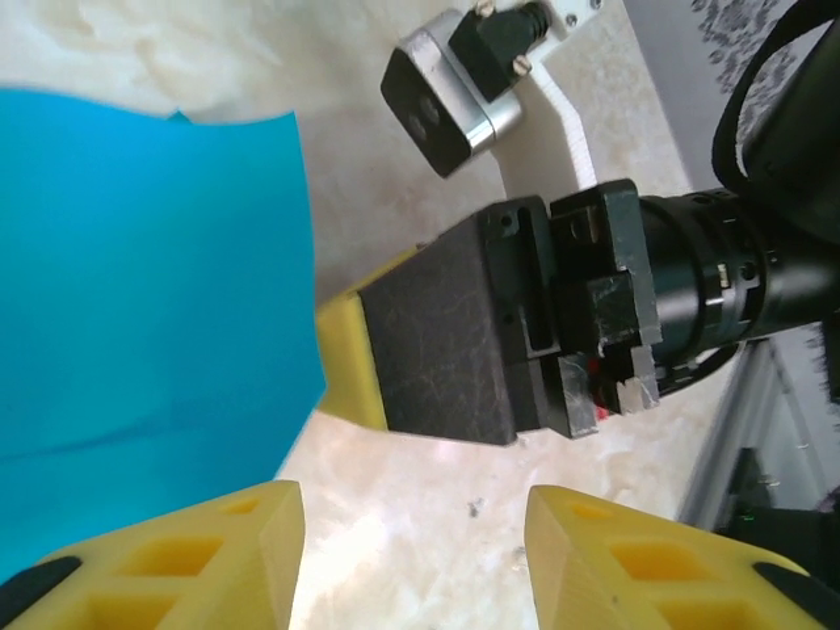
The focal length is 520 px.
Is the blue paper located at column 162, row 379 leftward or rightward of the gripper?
Left

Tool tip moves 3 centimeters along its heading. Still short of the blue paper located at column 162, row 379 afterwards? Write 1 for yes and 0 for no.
1

